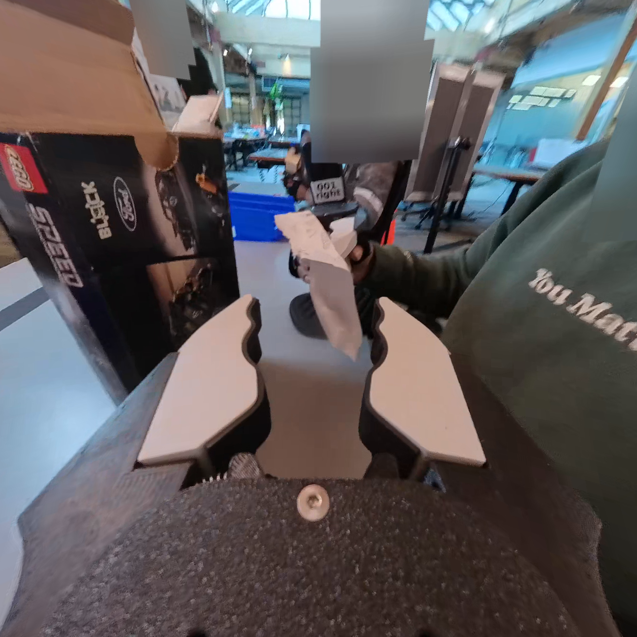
The camera's distance to the spot at (89, 294) comes out to 17 cm.
The camera's distance to the spot at (629, 634) comes out to 15 cm.
The camera's distance to the spot at (578, 63) comes out to 414 cm.
The camera's distance to the spot at (485, 374) comes out to 24 cm.
The camera's distance to the spot at (16, 378) comes out to 33 cm.
The camera's distance to the spot at (537, 33) comes out to 464 cm.
